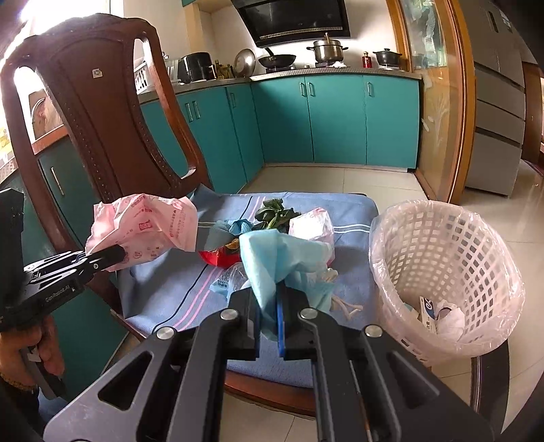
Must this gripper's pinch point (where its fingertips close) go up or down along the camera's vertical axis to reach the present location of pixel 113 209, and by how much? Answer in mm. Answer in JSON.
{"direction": "up", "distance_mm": 47}

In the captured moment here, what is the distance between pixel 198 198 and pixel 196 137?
595 millimetres

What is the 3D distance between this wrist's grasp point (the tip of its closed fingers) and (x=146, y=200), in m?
0.134

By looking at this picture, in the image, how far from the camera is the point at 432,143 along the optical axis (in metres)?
0.977

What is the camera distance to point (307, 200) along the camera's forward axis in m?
0.442

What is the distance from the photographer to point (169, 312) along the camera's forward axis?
27.4 centimetres

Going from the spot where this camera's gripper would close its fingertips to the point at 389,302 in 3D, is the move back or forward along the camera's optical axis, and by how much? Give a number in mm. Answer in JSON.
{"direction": "forward", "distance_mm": 55}

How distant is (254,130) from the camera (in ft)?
4.953

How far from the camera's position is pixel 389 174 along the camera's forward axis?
4.586 feet

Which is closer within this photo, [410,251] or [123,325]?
[123,325]

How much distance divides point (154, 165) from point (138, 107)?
0.139m

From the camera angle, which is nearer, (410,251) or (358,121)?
(410,251)

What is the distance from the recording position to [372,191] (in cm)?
125.0

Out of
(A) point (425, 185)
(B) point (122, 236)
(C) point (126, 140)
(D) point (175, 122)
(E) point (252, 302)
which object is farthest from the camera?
(A) point (425, 185)

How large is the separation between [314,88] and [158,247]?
59.14 inches

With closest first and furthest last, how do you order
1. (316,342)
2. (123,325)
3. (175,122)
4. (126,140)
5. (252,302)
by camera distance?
1. (316,342)
2. (252,302)
3. (123,325)
4. (126,140)
5. (175,122)

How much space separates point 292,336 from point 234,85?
1.473 meters

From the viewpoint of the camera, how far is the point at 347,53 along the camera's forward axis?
1.303 m

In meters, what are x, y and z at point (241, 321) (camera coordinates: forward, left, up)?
(0.076, 0.011, -0.040)

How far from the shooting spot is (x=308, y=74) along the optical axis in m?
1.196

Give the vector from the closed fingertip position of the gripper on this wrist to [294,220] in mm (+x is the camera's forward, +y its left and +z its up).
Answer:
(177, -36, 37)

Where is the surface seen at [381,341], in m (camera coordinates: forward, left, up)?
(0.056, -0.039, -0.042)

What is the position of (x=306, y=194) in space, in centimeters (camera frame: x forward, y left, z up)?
(45.9, -8.2, 5.8)

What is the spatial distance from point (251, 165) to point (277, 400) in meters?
1.510

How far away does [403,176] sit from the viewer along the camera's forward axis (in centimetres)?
134.6

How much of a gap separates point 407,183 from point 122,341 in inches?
75.31

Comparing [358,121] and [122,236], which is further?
[358,121]
